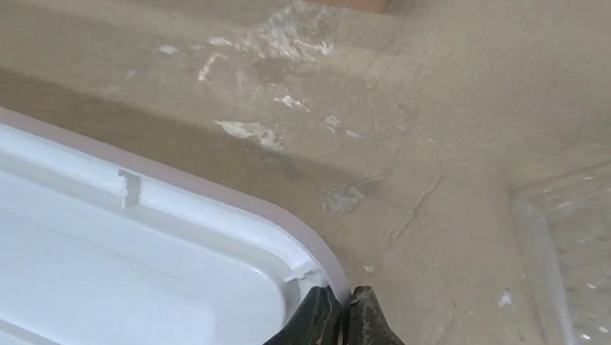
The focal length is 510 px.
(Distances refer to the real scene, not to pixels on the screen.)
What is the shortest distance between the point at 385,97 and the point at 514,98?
54mm

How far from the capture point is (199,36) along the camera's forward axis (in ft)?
0.731

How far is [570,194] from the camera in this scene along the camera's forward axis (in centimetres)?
20.7

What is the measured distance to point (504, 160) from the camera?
21.0 centimetres

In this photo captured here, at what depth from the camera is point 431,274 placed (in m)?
0.222

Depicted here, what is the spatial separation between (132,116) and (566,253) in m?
0.199

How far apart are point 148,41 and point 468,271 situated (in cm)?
16.9

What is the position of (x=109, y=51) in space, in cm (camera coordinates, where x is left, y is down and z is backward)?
(8.1, -5.0, -22.9)

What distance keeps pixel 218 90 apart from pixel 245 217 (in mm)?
99

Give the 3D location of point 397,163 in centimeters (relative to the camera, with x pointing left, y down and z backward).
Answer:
(-4.0, -0.4, -21.7)

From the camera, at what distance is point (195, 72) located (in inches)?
8.86

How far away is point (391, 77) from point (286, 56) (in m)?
0.045

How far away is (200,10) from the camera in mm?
221

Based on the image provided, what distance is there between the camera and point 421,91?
0.212 m

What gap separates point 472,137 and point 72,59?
0.565 ft

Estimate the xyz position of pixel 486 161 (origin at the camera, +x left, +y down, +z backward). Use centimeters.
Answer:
(-7.8, -0.5, -21.1)

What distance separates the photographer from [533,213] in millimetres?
211

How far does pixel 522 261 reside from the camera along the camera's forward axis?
0.704 ft
